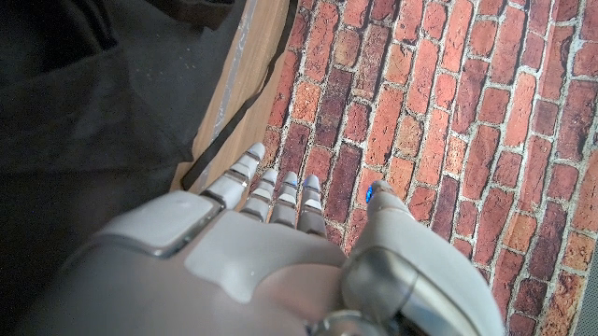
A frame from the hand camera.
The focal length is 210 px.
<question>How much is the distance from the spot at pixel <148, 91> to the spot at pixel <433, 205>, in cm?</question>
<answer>59.7 cm</answer>
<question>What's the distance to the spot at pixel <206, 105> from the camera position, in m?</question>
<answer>0.169 m</answer>
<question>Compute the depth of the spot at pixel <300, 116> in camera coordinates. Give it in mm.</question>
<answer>518 mm</answer>
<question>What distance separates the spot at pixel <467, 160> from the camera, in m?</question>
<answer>0.542 m</answer>
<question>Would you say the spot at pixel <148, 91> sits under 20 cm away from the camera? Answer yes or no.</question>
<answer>yes</answer>
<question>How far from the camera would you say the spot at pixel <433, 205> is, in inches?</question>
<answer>20.8 in</answer>
